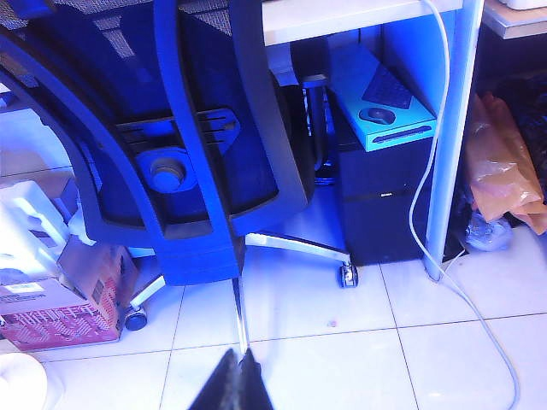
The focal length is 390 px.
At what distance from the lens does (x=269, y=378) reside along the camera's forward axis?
2.908 ft

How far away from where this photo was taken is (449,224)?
3.313 feet

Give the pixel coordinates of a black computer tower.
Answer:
(385,205)

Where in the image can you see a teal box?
(381, 107)

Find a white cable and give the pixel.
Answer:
[412,213]
